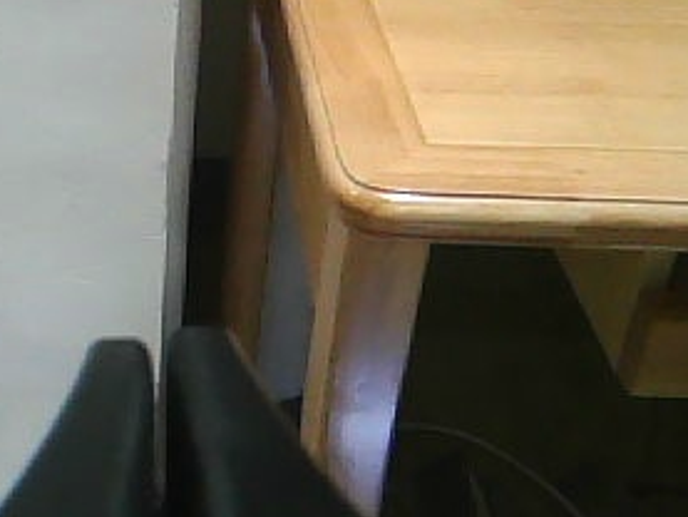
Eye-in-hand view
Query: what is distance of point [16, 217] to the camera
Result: Roughly 33.3 inches.
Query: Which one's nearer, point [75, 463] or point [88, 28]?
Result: Point [75, 463] is the nearer one.
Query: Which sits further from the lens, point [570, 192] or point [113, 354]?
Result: Point [570, 192], I'd say.
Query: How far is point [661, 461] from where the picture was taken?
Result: Somewhere near 58.9 inches.
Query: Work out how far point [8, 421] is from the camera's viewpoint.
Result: 37.6 inches from the camera.
